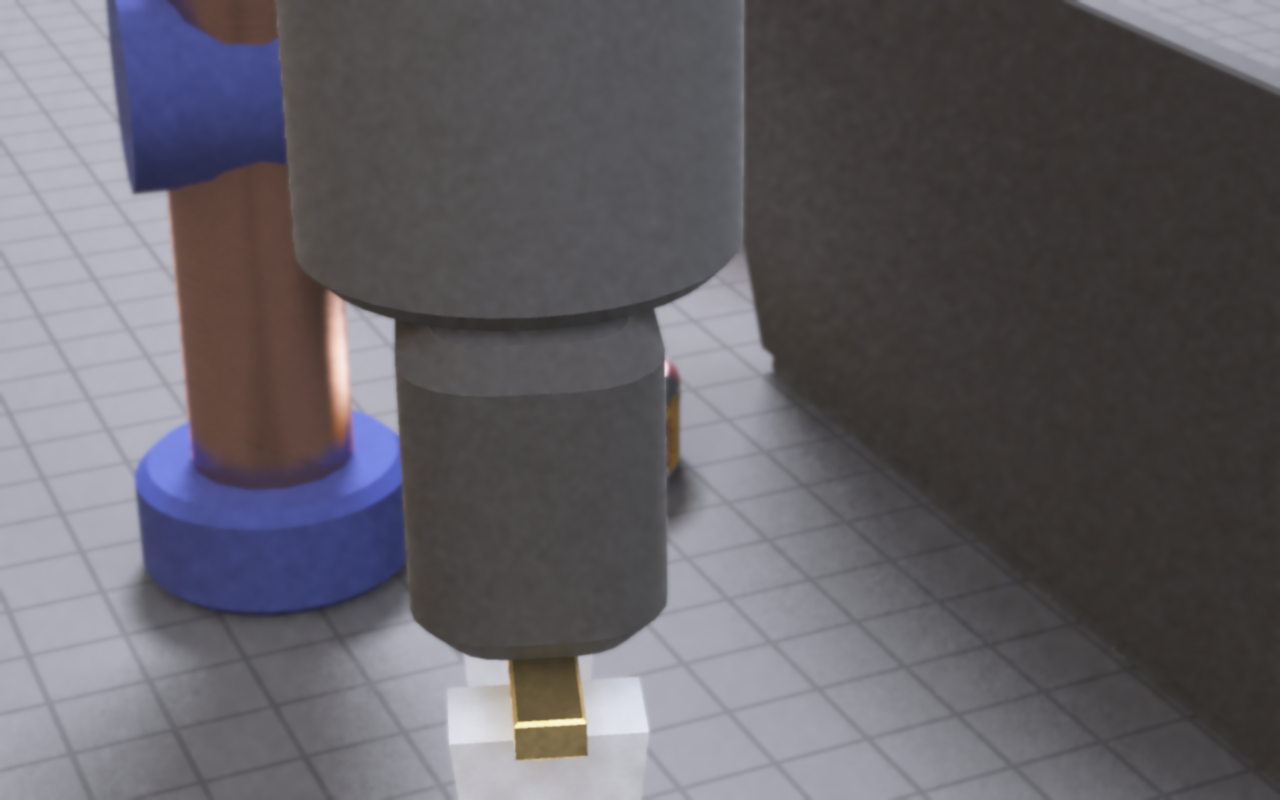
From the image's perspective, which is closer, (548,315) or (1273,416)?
(548,315)

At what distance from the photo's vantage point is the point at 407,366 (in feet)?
1.044

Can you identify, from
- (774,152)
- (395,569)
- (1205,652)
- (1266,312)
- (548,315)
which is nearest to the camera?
(548,315)

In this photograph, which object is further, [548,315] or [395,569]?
[395,569]

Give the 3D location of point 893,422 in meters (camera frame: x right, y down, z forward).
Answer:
(0.082, 0.007, 0.771)

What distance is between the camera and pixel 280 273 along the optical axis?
0.674 m

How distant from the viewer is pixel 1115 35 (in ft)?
1.847

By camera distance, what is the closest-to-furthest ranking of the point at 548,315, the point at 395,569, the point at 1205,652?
the point at 548,315
the point at 1205,652
the point at 395,569

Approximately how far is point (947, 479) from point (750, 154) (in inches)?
5.31

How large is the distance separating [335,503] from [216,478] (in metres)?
0.038

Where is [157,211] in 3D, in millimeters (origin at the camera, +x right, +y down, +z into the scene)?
(-205, -80, 1015)

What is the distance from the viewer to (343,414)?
2.325 feet

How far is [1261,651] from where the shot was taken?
60.2 cm

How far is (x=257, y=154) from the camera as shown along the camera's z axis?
2.149ft

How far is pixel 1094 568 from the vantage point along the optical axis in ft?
2.210

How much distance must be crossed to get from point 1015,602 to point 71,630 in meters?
0.277

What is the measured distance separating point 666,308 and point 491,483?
60.1cm

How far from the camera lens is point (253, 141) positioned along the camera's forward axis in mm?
650

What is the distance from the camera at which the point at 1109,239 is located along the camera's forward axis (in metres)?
0.600

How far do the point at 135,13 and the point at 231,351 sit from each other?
0.102 m

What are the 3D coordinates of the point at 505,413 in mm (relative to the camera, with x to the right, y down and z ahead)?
(-18, 2, 312)

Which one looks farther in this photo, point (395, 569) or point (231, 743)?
point (395, 569)

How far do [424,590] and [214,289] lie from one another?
36.4 cm
